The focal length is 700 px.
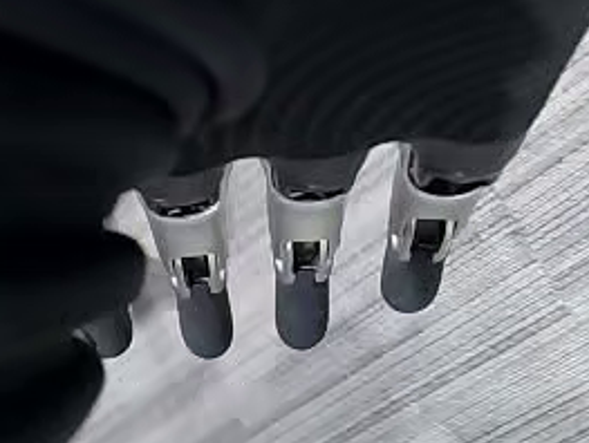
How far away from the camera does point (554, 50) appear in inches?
3.51

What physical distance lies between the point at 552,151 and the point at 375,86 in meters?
0.595

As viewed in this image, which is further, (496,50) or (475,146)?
(475,146)

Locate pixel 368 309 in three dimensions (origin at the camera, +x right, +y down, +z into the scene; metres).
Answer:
(0.073, 0.087, 0.700)

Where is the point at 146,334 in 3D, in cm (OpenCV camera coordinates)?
(-17.8, 13.3, 82.8)

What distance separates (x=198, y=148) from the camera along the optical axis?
92 millimetres

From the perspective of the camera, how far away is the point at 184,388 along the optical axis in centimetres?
79.4

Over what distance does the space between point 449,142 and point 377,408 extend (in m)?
0.608

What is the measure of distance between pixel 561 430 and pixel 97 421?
54.9 cm

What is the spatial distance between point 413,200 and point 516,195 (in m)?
0.526

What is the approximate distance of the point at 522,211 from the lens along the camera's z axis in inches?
25.47

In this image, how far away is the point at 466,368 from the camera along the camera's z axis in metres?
0.649

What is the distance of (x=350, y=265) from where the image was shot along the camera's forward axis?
0.714 metres

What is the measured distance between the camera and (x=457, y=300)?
662 millimetres

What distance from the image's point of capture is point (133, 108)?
2.51 inches

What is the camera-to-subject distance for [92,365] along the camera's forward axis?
0.235 feet

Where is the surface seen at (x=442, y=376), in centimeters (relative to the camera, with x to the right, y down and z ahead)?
(13.9, 14.5, 65.9)

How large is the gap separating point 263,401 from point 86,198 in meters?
0.708
